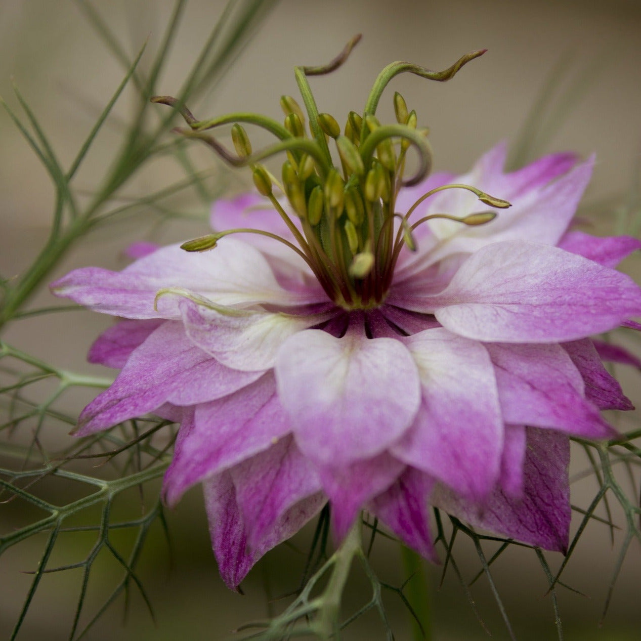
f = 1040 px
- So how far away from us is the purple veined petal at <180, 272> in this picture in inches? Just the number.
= 3.2
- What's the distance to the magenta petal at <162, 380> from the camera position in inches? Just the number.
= 2.7
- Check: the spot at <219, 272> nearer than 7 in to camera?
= Yes.
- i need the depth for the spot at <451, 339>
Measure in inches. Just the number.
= 2.7
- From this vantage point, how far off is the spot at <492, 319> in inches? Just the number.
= 2.6
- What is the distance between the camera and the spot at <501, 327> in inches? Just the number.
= 2.6
